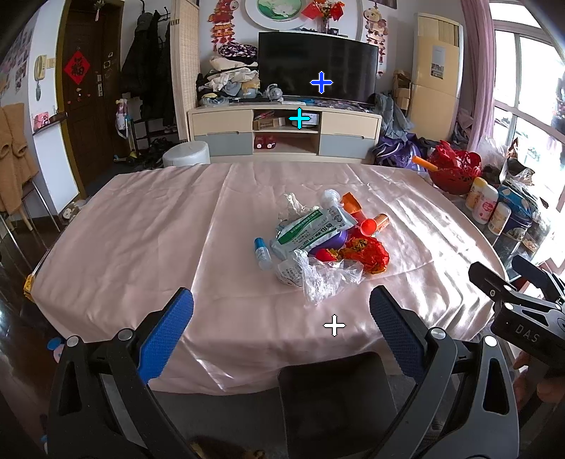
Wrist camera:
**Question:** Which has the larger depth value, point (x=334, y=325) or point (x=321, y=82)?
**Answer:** Point (x=321, y=82).

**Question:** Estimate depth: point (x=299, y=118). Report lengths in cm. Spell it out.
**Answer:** One hundred fifty-five centimetres.

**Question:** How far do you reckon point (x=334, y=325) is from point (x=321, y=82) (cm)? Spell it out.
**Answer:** One hundred ninety-four centimetres.

